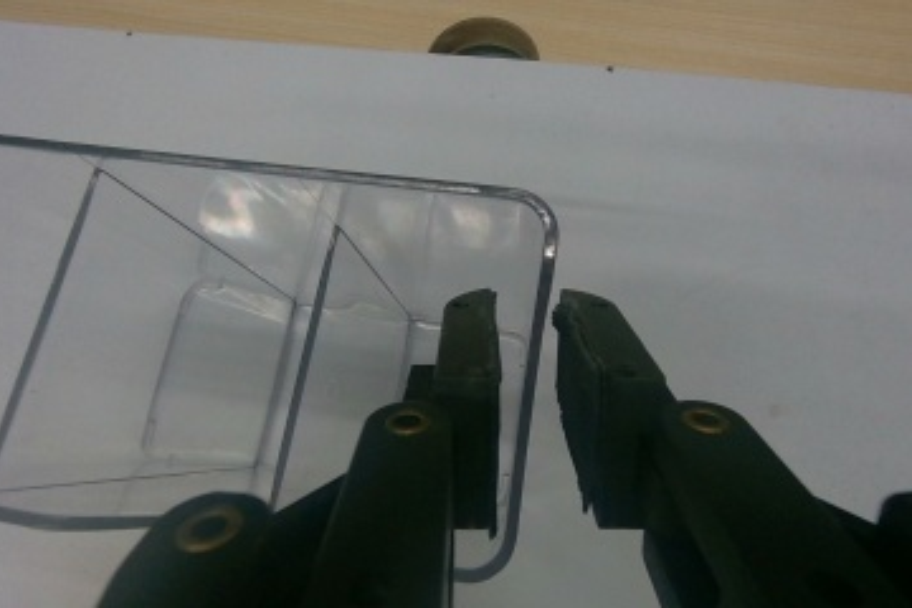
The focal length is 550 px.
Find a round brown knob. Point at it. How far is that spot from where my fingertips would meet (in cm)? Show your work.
Where the fingertips would meet: at (521, 335), depth ~ 11.2 cm
Round brown knob: at (487, 39), depth ~ 23.6 cm
Forward = object depth - fingertip depth = 23.6 - 11.2 = 12.4 cm
Right of the fingertips ~ -0.5 cm
Down from the fingertips ~ -12.0 cm
Total distance = sqrt(forward**2 + right**2 + down**2) = sqrt(12.4**2 + (-0.5)**2 + (-12.0)**2) = 17.3 cm
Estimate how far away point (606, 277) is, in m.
0.18
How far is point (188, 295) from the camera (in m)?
0.20
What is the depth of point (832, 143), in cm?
19.1
